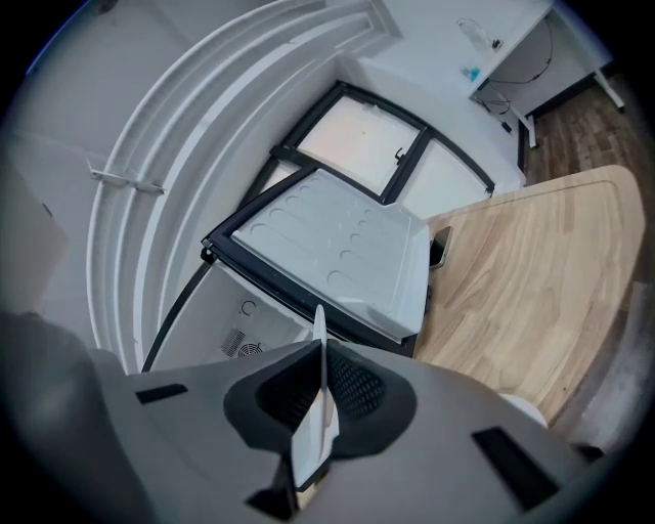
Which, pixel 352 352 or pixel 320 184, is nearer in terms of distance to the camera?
pixel 352 352

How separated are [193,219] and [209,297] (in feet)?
2.661

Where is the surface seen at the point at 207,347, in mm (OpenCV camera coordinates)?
(-373, 258, 378)

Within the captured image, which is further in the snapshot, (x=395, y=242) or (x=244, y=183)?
(x=244, y=183)

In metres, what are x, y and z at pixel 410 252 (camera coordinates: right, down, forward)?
(0.219, -0.033, 0.373)

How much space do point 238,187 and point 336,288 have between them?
1.045 m

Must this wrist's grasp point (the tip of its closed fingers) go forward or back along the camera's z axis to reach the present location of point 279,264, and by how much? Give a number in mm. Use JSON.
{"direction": "forward", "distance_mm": 149}

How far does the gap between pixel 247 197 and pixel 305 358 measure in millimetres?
1232

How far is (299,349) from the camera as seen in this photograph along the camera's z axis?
0.298 ft

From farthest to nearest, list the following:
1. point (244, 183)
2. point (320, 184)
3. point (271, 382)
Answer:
point (244, 183)
point (320, 184)
point (271, 382)

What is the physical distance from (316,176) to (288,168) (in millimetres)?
805

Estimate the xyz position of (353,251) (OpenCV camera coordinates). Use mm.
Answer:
(59, -30, 336)

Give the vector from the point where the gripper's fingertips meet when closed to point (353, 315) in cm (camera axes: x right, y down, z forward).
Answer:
(5.3, 3.4, 14.8)

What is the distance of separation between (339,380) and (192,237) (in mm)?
1111

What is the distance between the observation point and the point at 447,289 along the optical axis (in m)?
0.304

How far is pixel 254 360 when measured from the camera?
70 millimetres

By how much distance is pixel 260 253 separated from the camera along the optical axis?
254 millimetres

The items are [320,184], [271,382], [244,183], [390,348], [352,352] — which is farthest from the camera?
[244,183]

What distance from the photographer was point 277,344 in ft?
1.433

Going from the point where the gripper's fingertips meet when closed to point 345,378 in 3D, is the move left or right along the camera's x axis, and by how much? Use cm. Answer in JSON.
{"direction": "right", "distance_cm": 1.8}

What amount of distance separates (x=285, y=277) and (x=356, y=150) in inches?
45.75

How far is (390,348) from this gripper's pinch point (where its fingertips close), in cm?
21.0

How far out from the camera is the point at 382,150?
3.179 feet

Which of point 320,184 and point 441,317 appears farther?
point 320,184

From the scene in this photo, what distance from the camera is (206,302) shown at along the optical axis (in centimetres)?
28.9

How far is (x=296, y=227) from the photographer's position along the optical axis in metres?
0.320

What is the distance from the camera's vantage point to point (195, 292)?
25.4cm
